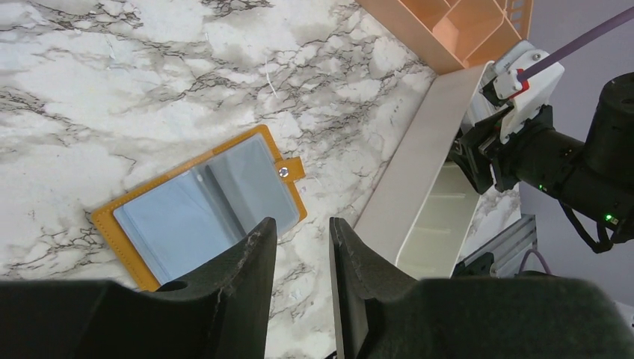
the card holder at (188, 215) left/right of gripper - Left
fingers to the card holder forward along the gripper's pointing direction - 6 cm
